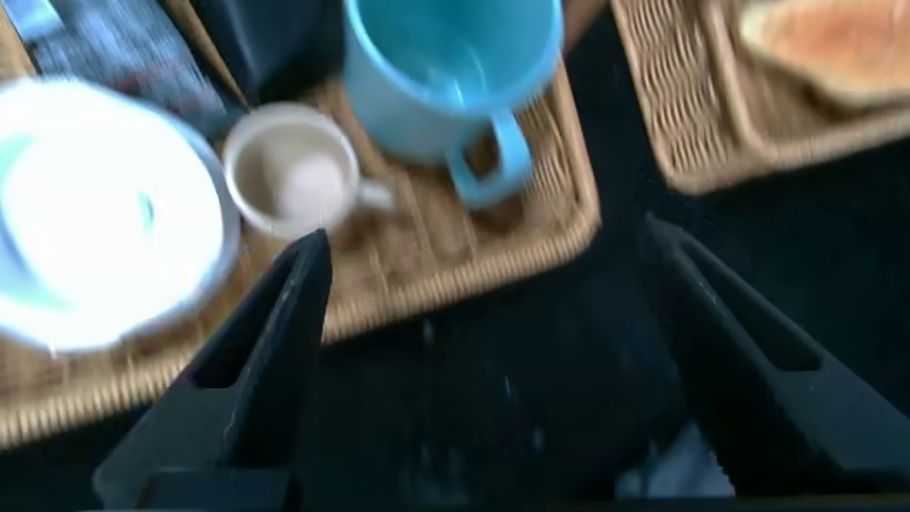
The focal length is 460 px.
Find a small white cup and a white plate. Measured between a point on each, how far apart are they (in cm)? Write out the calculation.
Small white cup: at (292, 169), depth ≈ 22.3 cm
White plate: at (98, 214), depth ≈ 19.1 cm
Offset in the image plane ≈ 7.5 cm
Depth offset = 22.3 - 19.1 = 3.2 cm
Distance = sqrt(offset in the image plane^2 + depth offset^2) = sqrt(7.5^2 + 3.2^2) = 8.2 cm
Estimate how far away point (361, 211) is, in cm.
24.4
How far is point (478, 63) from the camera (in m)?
0.218
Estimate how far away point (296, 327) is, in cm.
9.2
